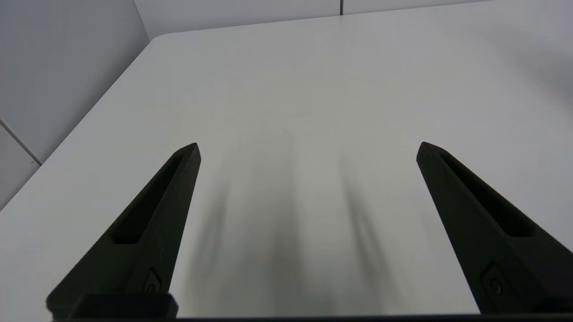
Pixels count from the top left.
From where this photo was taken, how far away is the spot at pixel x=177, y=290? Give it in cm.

18.7 centimetres

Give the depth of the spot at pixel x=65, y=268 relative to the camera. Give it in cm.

20.5 centimetres

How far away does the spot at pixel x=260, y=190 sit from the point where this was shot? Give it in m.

0.245 metres

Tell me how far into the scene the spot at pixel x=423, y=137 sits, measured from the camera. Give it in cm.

27.8 centimetres

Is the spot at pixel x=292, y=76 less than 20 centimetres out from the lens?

no

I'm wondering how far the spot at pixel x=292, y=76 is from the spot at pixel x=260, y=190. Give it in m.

0.208 metres

